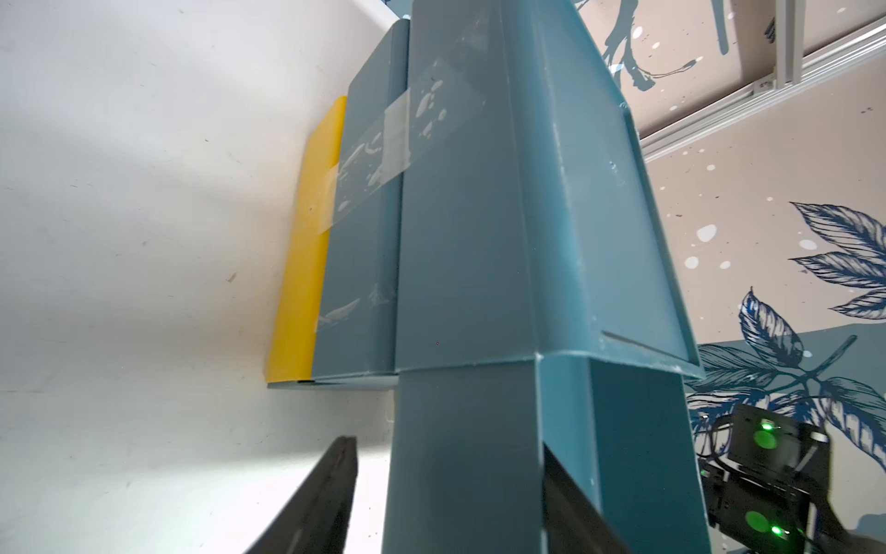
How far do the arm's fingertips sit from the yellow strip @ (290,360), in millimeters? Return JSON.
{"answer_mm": 134}
